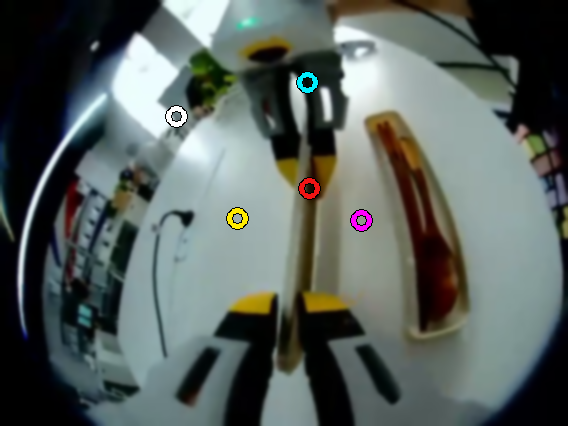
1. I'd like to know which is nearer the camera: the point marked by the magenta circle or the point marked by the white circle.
the point marked by the magenta circle
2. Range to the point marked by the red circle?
0.149 meters
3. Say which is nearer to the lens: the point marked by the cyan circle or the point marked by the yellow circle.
the point marked by the cyan circle
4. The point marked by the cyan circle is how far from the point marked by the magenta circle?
0.132 meters
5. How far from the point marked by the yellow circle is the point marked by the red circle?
0.158 meters
